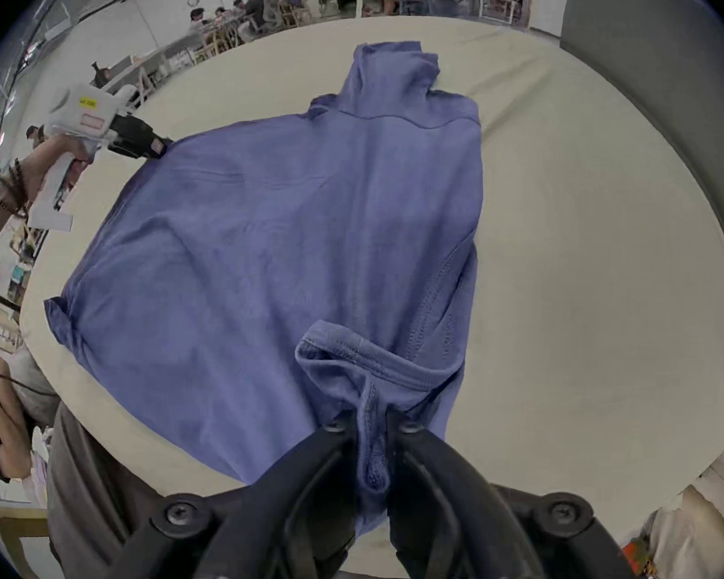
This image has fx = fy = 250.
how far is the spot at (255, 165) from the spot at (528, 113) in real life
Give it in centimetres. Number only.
32.8
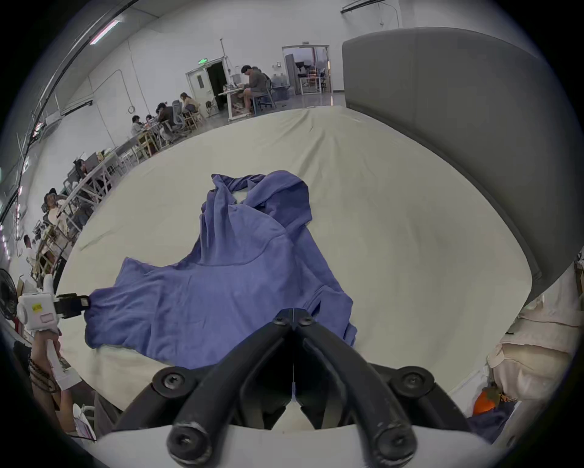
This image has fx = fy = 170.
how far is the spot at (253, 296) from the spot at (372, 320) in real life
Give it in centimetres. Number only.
15.5
